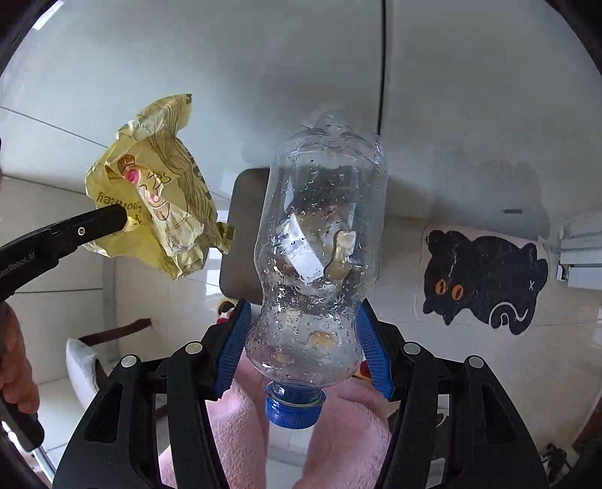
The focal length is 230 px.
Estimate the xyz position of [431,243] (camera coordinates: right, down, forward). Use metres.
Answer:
(0.371, -0.010, 0.583)

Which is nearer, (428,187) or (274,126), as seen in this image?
(274,126)

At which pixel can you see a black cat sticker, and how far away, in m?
[485, 278], 0.528 m

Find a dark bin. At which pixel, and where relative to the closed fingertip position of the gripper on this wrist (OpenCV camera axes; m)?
(244, 233), offset (-0.084, -0.057, 0.207)

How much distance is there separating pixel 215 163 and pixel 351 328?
1.081ft

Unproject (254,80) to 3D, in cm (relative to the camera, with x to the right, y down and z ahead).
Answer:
(-3.4, -12.2, 13.5)

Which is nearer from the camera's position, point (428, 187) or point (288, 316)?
point (288, 316)

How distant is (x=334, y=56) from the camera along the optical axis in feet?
0.341

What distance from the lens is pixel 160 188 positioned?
102 millimetres

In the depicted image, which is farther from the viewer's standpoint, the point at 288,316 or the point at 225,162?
the point at 225,162

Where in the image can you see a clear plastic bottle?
(319,241)

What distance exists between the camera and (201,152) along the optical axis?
0.952 feet

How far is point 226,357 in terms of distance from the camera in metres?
0.077

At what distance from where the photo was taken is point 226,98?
159mm

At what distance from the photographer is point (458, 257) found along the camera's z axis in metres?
0.558

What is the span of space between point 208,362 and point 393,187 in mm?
360

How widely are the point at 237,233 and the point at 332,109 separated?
0.229 metres

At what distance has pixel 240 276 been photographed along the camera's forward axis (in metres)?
0.329

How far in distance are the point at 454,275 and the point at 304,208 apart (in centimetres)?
65.0

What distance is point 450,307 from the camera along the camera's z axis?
0.557m

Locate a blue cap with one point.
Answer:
[293, 410]
